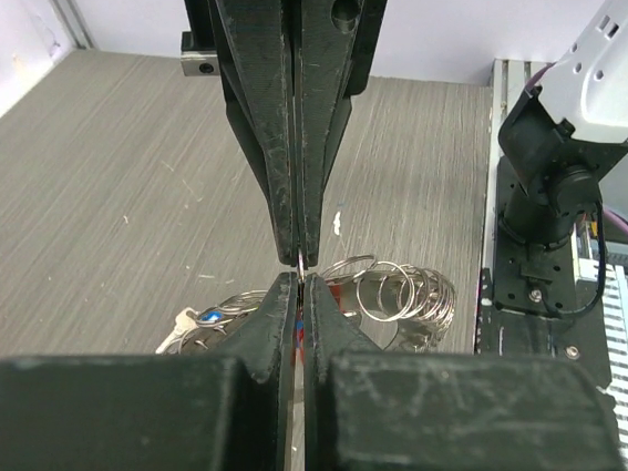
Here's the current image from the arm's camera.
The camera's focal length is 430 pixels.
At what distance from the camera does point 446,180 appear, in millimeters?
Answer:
506 mm
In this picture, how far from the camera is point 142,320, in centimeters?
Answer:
42.3 cm
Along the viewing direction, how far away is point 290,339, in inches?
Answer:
3.6 in
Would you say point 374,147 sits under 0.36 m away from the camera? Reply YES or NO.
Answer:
NO
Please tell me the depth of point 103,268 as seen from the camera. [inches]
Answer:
18.3 in
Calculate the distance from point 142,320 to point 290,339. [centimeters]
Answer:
37.4 cm
